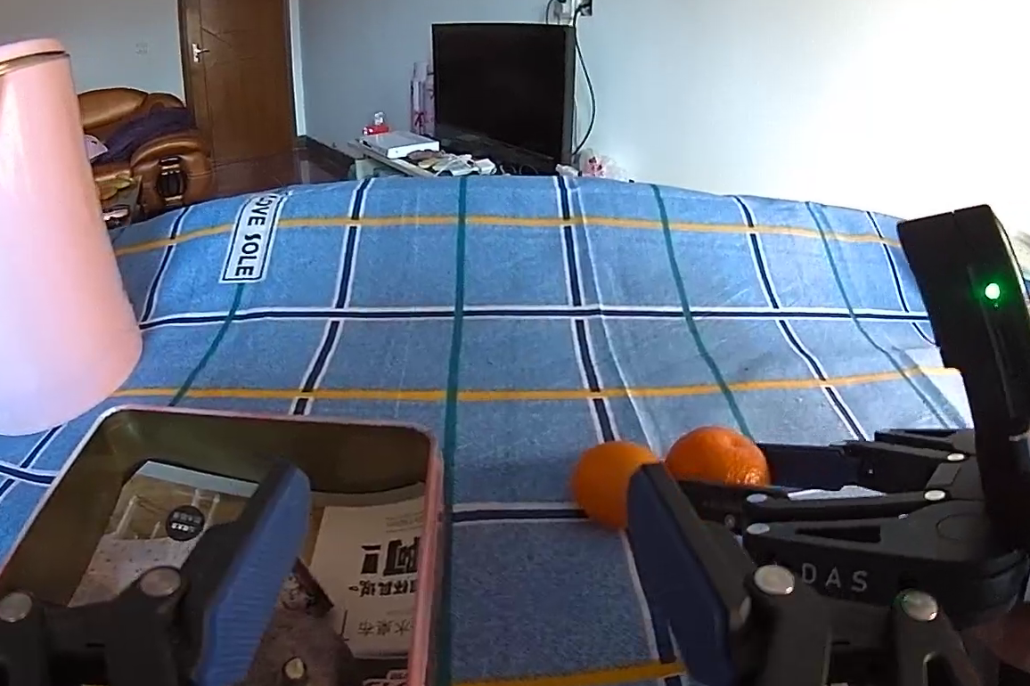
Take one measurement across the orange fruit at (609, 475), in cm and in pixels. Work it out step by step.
Physical size ≈ 3.4 cm
Edges: (589, 517), (627, 442)
Size in the image = √((627 - 589)² + (517 - 442)²) = 84 px
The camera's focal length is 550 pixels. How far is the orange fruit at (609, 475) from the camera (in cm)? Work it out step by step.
Distance from the camera = focal length × physical size / size in the image = 550 × 3.4 / 84 = 22.3 cm
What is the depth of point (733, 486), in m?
0.17
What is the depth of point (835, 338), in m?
0.33
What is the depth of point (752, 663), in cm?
5.7
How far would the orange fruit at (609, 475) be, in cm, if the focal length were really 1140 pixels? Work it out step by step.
Distance from the camera = focal length × physical size / size in the image = 1140 × 3.4 / 84 = 46.1 cm
